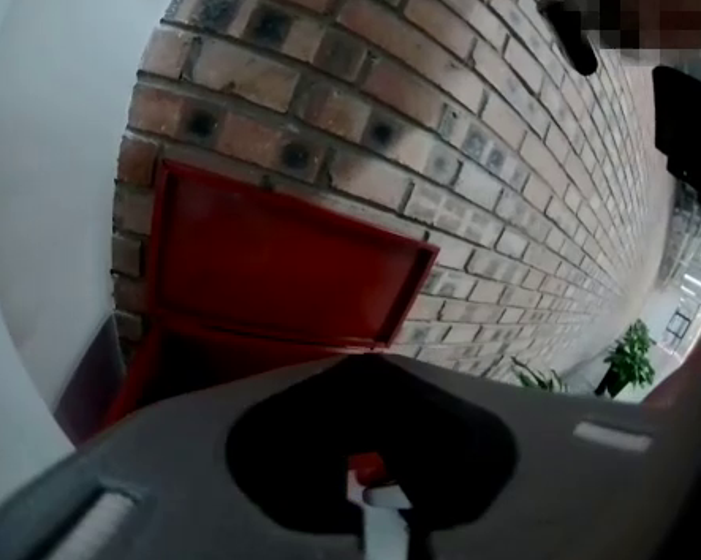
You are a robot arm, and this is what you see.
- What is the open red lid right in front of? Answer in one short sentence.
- The open red lid is in front of a brick wall.
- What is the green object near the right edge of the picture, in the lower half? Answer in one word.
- Plant
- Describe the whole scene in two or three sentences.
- A red box with its lid open stands against a brick wall, beside a plain white surface on the left. Part of the dark gripper fills the bottom of the view. Green plants and a brighter area can be seen in the background on the right.
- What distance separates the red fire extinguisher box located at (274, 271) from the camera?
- approximately 29.7 cm
